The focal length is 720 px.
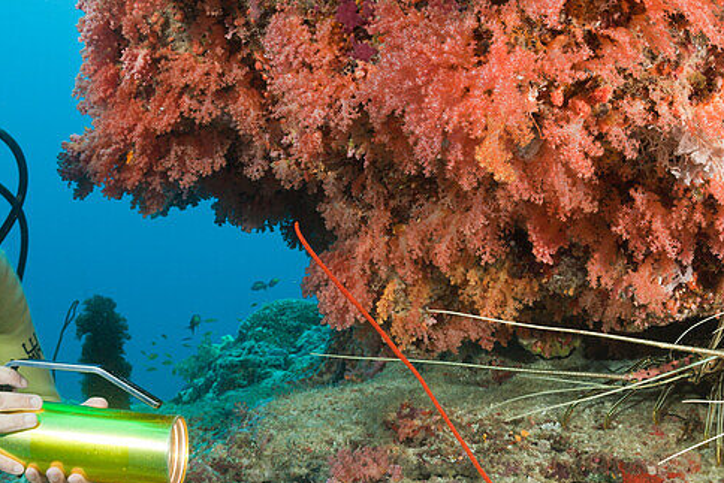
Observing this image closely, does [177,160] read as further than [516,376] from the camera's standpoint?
No

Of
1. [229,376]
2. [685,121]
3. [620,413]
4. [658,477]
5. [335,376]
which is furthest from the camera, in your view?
[229,376]

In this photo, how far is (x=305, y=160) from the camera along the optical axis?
10.5 feet

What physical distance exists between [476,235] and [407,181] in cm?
48

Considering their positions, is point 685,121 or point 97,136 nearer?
point 685,121

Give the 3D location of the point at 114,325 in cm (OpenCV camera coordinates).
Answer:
(-285, 101, 872)

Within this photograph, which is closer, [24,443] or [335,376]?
[24,443]

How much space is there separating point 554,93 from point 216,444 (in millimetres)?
3240

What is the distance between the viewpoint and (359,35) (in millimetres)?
2896

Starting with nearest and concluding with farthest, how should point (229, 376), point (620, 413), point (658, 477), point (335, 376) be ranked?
point (658, 477) → point (620, 413) → point (335, 376) → point (229, 376)

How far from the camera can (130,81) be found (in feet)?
11.5

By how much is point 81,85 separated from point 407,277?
1.92 metres

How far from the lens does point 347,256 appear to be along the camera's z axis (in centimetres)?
347

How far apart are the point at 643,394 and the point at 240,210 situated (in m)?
2.61

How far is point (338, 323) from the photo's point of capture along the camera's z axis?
365cm

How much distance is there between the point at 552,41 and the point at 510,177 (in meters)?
0.46

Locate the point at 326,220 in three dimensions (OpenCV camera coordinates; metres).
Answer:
(-0.15, -0.09, 3.51)

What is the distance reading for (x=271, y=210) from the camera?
14.7 feet

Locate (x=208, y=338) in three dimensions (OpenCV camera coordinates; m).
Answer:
(-1.92, 1.27, 9.40)

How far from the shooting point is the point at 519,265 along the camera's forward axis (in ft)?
10.6

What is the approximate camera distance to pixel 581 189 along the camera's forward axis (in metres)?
2.58

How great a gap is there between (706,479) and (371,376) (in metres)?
2.90

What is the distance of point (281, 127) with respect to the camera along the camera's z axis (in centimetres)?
334
